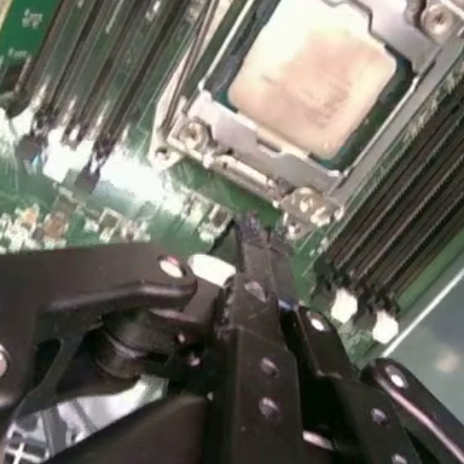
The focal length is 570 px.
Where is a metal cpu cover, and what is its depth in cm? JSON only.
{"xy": [342, 32], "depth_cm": 17.0}
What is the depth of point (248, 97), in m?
0.18
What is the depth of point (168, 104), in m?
0.18
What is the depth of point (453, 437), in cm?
10.6
